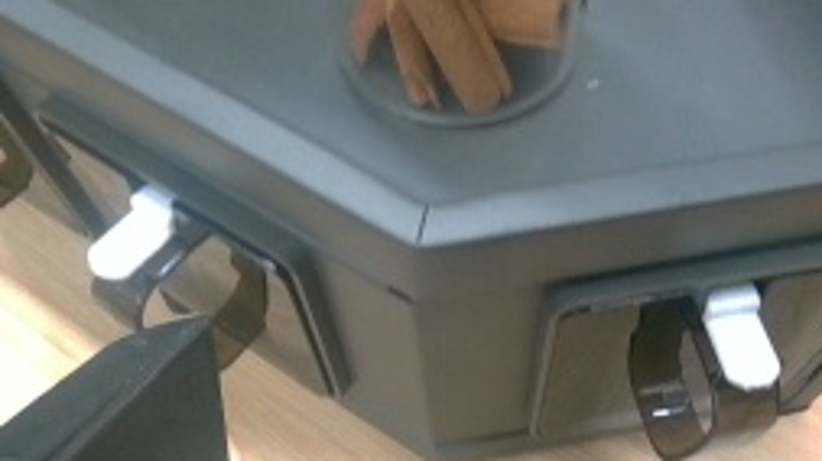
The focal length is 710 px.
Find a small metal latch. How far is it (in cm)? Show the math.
Location: (735, 329)
Endpoints: (726, 290), (755, 387)
Apparent size = sqrt((755 - 726)^2 + (387 - 290)^2) = 101 px
Actual size ≈ 2.0 cm
Distance from the camera = focal length * actual size / apparent size = 710 * 2.0 / 101 = 14.1 cm
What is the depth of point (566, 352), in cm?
15.4
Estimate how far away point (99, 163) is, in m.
0.160
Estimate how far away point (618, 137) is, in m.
0.151
